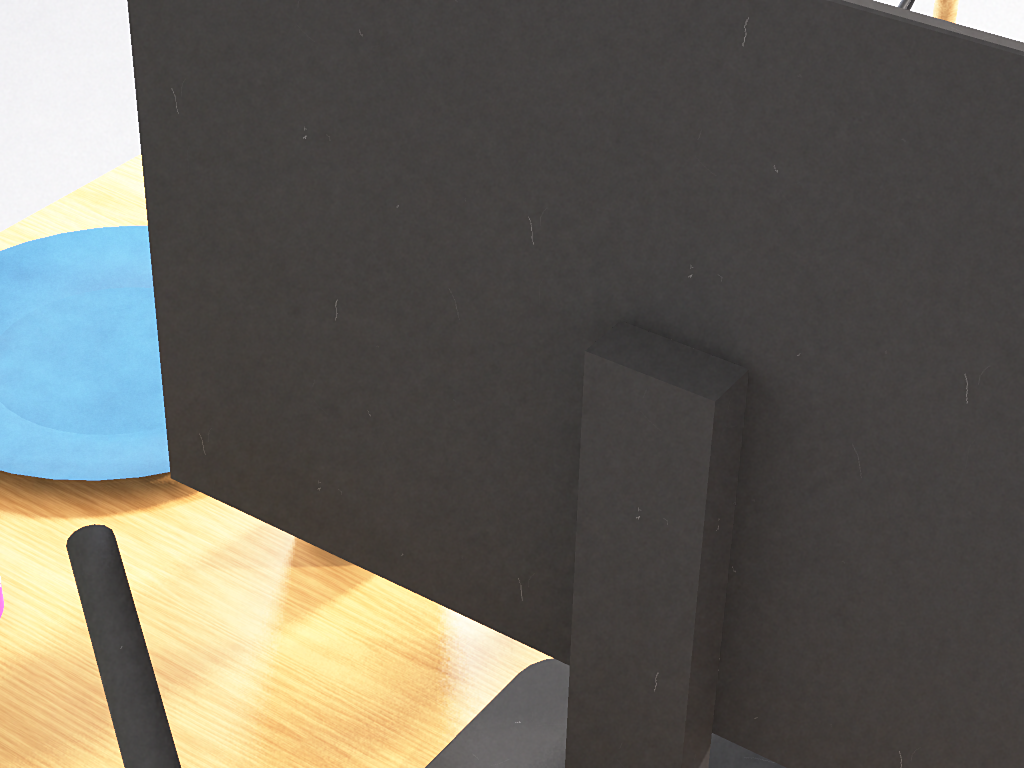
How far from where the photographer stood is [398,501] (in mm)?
923

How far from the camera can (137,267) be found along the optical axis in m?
1.329

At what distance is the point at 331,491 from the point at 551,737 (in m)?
0.162

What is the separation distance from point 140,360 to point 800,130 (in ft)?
2.075

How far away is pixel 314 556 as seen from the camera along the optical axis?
1.115m

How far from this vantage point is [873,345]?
2.413ft

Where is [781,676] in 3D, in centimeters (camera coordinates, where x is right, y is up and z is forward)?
(10.7, -11.6, 83.9)

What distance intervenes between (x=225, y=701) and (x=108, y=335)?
1.073 ft

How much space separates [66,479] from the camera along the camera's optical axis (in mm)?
1140

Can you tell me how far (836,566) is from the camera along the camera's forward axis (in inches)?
31.27

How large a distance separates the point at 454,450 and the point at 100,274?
505mm

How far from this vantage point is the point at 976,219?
0.687 meters

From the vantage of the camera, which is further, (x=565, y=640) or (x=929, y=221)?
(x=565, y=640)

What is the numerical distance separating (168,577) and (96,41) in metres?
2.271

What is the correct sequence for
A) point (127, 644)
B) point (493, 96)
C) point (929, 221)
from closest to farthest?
point (929, 221) → point (493, 96) → point (127, 644)

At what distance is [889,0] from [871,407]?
2.779 m

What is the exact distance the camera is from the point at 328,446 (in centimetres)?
93.2

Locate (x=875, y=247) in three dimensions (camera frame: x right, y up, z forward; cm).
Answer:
(12.3, 4.6, 71.5)

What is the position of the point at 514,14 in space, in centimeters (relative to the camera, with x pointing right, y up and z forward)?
(0.1, 13.2, 75.7)

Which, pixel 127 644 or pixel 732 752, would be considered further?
pixel 732 752

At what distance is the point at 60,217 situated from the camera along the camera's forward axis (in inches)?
54.89

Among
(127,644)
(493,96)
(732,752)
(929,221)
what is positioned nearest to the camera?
(929,221)

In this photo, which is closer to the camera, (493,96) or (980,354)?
(980,354)
